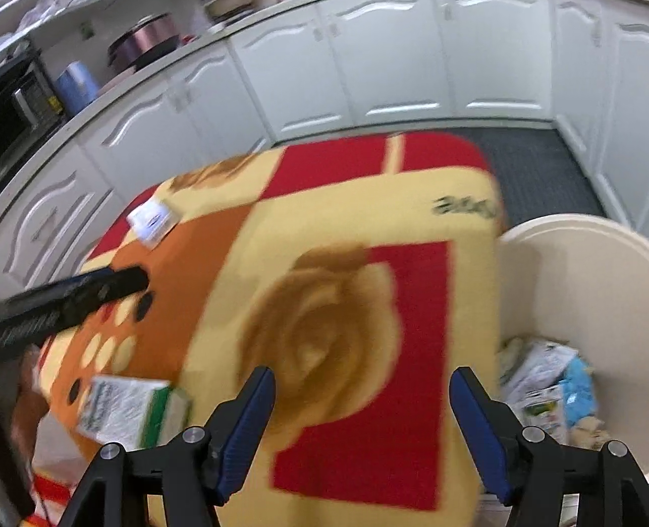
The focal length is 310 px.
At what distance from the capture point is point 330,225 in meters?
0.238

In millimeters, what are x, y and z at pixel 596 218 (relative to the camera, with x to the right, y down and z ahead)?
(274, -55, 227)

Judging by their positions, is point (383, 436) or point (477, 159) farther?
point (477, 159)

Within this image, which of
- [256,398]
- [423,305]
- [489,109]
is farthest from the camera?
[489,109]

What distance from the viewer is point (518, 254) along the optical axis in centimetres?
26.3

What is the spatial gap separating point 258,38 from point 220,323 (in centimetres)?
141.0

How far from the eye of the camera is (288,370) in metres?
0.171

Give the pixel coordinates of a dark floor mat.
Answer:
(532, 172)

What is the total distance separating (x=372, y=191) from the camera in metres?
0.248

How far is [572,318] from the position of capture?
1.003ft

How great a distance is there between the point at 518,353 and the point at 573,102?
103.9cm

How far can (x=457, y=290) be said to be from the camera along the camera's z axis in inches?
6.58

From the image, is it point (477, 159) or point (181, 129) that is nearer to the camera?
point (477, 159)

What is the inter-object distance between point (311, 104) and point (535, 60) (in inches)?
40.41

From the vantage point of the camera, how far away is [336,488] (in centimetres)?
11.9

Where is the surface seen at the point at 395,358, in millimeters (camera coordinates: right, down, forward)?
(37, 49, 153)

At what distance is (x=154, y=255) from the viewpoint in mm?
318
